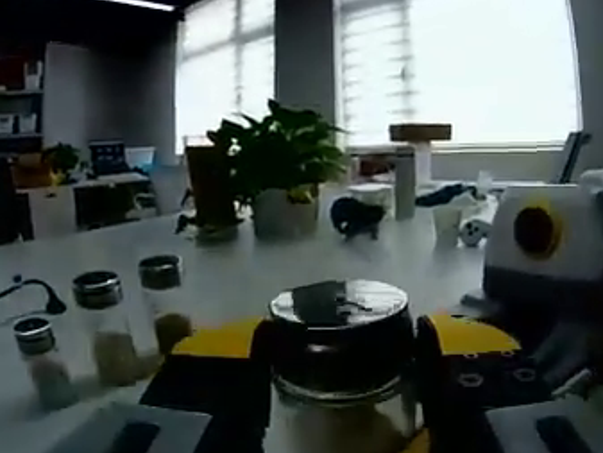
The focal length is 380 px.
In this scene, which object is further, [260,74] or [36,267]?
[260,74]

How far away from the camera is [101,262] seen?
0.80 metres

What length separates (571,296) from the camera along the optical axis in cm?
13.9

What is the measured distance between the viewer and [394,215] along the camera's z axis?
3.805 ft

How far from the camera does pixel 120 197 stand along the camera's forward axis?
11.687ft

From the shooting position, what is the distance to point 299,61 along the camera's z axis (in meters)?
2.78

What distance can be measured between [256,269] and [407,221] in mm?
536

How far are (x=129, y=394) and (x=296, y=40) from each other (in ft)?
9.63

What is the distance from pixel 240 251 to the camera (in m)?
0.91

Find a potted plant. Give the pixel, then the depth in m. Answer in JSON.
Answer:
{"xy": [265, 158], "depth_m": 0.977}

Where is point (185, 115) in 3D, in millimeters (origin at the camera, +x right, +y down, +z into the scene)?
(-1368, -1223, 4069)

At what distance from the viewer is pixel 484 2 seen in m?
1.82

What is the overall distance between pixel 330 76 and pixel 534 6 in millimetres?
1548

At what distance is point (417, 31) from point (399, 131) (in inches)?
37.54

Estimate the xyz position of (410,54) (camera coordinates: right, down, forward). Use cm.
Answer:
(72.3, -113.9, 225.1)

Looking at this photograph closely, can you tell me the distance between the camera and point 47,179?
240.4 centimetres

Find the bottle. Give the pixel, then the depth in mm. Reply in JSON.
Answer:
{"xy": [339, 394], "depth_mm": 87}

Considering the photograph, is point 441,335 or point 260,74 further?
point 260,74

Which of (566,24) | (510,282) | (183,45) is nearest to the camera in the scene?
(510,282)
